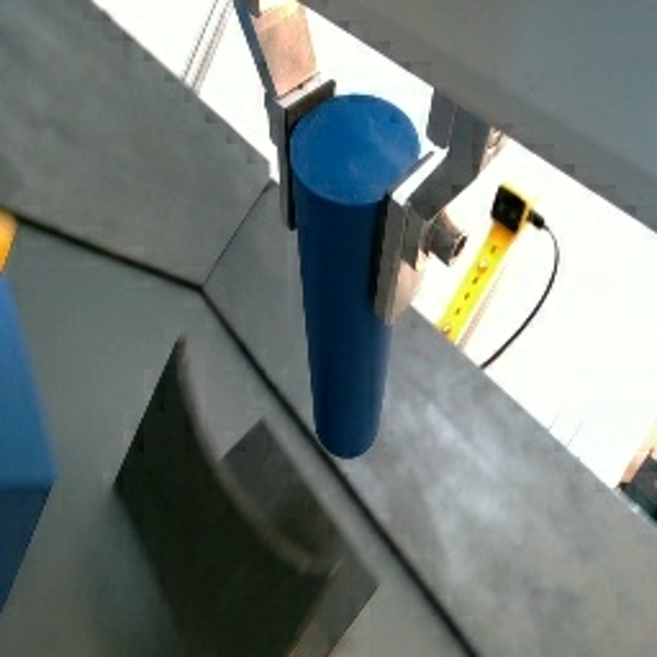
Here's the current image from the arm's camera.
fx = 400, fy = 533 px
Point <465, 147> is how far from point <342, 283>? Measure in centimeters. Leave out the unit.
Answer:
5.0
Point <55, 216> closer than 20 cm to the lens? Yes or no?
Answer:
no
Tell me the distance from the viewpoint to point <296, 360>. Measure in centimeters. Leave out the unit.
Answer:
47.3
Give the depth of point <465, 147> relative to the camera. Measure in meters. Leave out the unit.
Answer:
0.096
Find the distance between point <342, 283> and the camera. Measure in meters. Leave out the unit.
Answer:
0.132
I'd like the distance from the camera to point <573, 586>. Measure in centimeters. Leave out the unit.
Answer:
34.7
